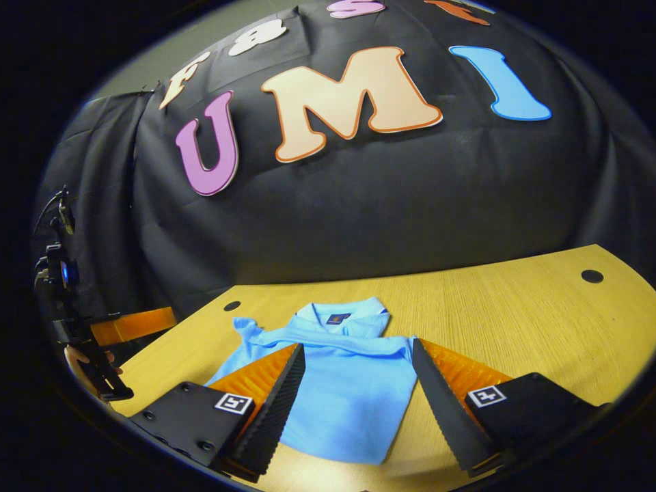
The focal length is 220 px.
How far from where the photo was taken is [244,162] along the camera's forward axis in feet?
1.586

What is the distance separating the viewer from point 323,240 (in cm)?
50.1

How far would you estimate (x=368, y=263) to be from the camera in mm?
490

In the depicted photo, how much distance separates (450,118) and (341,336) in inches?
19.66

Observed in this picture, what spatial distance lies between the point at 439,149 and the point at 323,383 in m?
0.486

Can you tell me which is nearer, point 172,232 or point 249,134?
point 249,134

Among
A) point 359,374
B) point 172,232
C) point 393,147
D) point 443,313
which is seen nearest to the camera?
point 359,374

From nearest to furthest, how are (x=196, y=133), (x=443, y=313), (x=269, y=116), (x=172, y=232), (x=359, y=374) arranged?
(x=359, y=374), (x=443, y=313), (x=269, y=116), (x=196, y=133), (x=172, y=232)

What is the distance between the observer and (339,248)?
49.7 cm

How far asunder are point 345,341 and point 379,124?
0.449 metres

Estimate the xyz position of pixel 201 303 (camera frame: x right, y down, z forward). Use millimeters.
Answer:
(-493, 242, 714)

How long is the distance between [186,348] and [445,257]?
673 millimetres

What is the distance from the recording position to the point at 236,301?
58.9 cm

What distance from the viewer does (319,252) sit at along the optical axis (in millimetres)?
518

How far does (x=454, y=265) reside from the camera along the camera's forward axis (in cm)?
42.6

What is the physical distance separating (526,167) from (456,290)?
0.343m

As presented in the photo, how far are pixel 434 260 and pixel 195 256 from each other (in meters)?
0.715

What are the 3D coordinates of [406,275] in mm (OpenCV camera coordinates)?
(177, 77, 471)

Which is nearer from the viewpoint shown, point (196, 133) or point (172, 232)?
point (196, 133)

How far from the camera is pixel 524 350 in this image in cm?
15.9

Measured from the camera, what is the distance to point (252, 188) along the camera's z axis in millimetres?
502

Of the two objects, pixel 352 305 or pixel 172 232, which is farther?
pixel 172 232

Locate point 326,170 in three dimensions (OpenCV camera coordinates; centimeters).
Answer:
(-0.7, -17.9, 43.6)
